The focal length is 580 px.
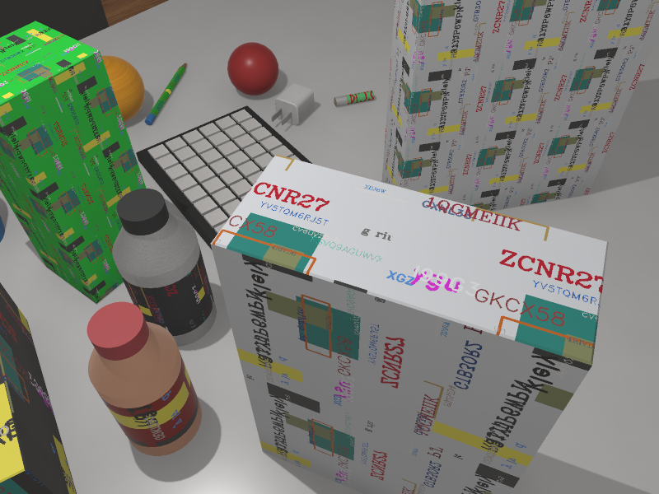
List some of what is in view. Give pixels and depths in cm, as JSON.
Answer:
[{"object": "pencil", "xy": [165, 95], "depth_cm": 65.3}, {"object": "bottle", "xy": [163, 267], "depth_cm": 38.1}, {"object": "box", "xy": [404, 329], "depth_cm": 22.2}, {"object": "plug", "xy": [294, 104], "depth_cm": 60.5}]

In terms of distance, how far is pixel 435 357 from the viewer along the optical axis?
22.8cm

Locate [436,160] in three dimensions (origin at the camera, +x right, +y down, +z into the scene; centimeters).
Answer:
(8.8, -7.0, 47.5)

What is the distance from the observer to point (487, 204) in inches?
20.80

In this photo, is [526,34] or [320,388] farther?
[526,34]

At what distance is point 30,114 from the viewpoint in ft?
1.152

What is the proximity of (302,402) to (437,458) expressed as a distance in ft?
0.243

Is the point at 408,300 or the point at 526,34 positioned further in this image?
the point at 526,34

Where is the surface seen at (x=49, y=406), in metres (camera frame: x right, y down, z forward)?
(-0.196, 0.111, 0.407)

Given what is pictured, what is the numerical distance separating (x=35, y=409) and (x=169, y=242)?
0.432 feet

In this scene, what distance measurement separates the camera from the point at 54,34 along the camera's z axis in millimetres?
383

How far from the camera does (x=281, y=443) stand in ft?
1.195

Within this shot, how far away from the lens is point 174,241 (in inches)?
15.07

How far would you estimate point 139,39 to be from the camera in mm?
749

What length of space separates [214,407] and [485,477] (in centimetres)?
20.2

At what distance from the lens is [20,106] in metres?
0.343

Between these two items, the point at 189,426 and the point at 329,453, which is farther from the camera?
the point at 189,426

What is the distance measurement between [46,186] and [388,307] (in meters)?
0.274
